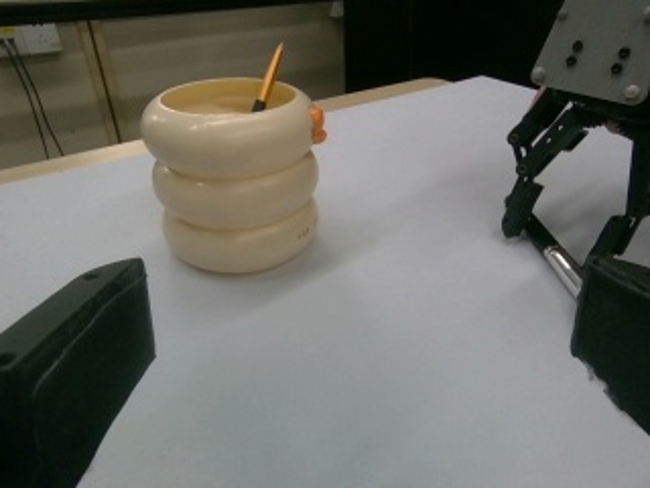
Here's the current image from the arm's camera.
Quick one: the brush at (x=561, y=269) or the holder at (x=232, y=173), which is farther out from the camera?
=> the brush
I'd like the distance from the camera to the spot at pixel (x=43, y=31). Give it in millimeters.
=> about 1171 millimeters
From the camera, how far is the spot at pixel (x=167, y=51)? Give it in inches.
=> about 56.5 inches
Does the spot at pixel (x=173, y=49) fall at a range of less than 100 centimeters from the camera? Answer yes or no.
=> no
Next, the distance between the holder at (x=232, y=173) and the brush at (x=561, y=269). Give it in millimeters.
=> about 210 millimeters
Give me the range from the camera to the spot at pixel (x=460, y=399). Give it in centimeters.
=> about 20.4 centimeters
